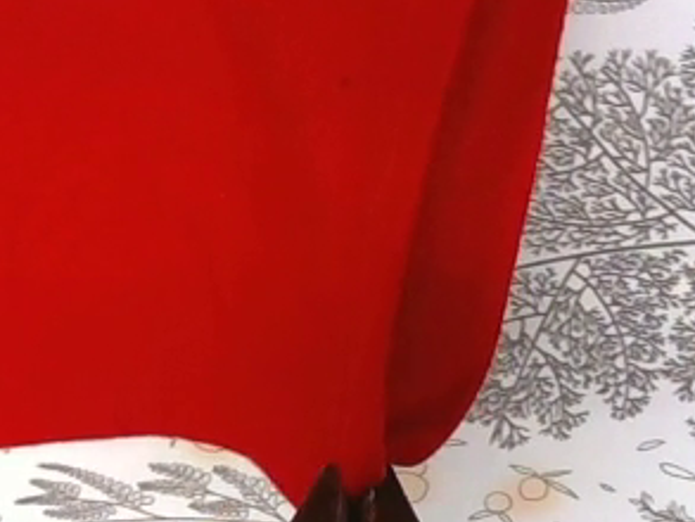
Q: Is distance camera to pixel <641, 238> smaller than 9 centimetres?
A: No.
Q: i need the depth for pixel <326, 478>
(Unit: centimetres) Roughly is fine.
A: About 13 centimetres.
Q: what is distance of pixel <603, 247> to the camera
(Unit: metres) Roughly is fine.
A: About 0.19 metres.
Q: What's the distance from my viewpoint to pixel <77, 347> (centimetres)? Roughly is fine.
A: About 21 centimetres.
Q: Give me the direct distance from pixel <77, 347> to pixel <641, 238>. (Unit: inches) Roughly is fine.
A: About 5 inches.
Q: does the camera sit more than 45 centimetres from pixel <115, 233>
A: No.
